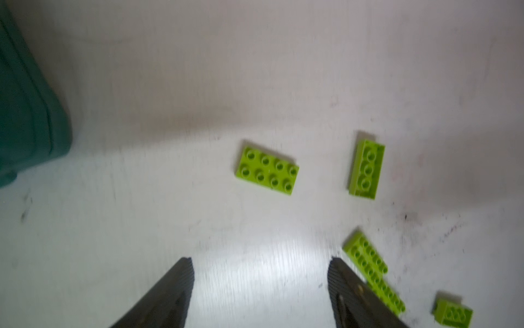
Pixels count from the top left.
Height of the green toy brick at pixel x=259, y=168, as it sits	1.5 centimetres
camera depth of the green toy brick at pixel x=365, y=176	22.0 centimetres
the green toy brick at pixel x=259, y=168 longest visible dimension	6.1 centimetres
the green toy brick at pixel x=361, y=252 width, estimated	3.1 centimetres
